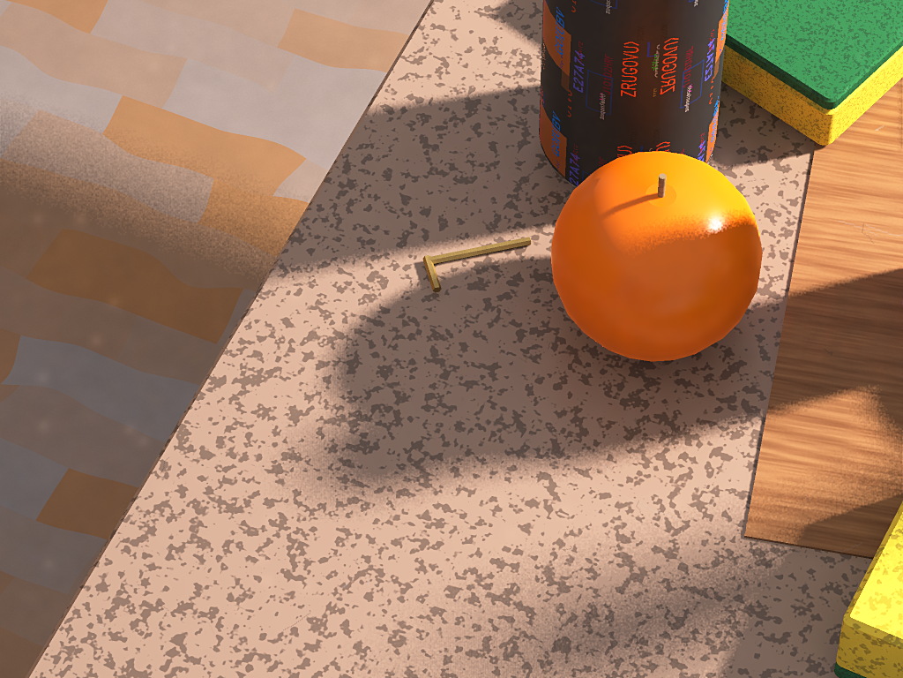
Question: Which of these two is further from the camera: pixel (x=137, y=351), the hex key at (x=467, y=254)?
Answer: pixel (x=137, y=351)

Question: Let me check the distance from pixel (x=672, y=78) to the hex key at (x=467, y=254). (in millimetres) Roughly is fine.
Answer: 102

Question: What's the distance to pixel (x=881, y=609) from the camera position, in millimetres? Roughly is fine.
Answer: 1101

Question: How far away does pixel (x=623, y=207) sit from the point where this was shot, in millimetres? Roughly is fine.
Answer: 1163

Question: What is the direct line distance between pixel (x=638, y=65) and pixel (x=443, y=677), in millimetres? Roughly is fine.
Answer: 226

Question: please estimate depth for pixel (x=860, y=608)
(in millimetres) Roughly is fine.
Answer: 1101

